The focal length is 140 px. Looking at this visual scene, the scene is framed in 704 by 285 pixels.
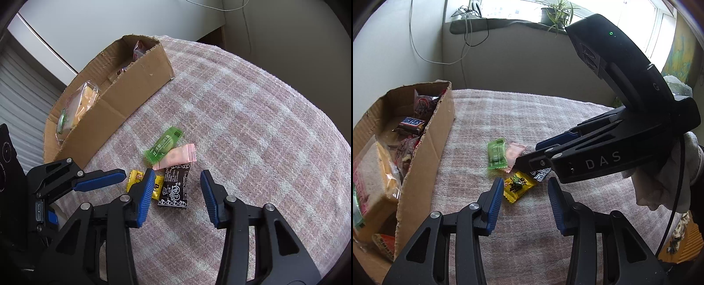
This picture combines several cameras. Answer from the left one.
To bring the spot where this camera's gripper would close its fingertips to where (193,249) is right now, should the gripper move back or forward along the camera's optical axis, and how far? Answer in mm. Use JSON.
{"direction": "back", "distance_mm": 27}

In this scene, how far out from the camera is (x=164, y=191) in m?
0.12

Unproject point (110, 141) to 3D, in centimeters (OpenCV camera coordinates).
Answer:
(-9.8, 0.5, 18.4)

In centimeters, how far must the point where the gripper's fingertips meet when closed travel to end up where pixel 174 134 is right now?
4.6

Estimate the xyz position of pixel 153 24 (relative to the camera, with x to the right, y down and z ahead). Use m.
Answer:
(-0.066, -0.337, 0.289)

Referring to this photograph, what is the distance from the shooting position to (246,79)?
15.3 centimetres

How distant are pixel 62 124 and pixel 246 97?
0.28 m

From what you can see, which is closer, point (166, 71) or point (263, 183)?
point (263, 183)

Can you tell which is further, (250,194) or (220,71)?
(220,71)

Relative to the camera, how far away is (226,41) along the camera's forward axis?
52.9 cm

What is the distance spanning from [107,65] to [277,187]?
362mm

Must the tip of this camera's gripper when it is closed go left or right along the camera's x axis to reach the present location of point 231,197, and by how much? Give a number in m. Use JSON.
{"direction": "right", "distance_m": 0.035}

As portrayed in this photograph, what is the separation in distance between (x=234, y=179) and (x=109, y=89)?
163 millimetres

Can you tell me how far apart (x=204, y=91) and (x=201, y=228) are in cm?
15.8

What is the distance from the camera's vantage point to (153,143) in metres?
0.16

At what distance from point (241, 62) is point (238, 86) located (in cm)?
5.4

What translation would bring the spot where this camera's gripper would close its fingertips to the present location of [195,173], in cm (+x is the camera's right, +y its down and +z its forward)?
(1.8, -0.1, 0.4)

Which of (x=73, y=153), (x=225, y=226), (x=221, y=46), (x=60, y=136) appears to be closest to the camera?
(x=225, y=226)

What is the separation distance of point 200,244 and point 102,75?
1.135 feet

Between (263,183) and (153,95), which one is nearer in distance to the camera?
(263,183)

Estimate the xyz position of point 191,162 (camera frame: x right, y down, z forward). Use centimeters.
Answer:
(1.5, 2.3, 13.2)

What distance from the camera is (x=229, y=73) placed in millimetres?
163

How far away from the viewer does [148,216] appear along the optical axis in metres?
0.13

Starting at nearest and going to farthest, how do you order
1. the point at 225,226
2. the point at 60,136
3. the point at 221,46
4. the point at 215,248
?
the point at 225,226 → the point at 215,248 → the point at 60,136 → the point at 221,46

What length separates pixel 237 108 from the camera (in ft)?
0.47

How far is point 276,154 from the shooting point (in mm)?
111

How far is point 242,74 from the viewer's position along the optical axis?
157 mm
